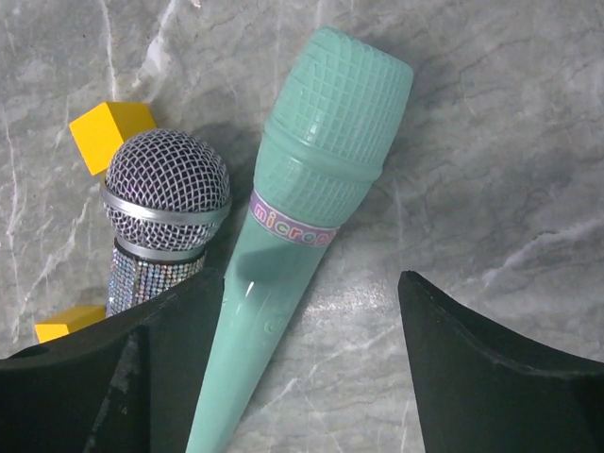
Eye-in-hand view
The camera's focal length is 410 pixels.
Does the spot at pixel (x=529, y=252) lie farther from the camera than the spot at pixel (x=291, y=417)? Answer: no
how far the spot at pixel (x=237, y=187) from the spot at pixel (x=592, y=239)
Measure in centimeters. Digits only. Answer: 14.7
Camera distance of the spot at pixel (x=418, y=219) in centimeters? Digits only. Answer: 16.7
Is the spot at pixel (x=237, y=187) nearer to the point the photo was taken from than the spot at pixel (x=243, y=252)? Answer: no
